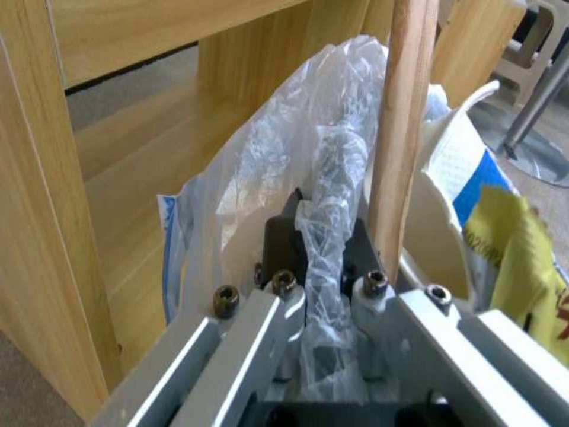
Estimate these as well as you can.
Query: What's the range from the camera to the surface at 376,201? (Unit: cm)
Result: approx. 13.1cm
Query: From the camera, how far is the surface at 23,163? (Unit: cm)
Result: approx. 14.3cm
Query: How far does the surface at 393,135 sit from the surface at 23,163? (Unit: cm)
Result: approx. 18.0cm
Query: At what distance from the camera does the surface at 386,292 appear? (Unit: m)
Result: approx. 0.096m
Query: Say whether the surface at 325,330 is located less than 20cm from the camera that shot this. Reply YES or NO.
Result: YES
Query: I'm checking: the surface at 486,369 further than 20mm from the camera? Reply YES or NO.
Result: YES
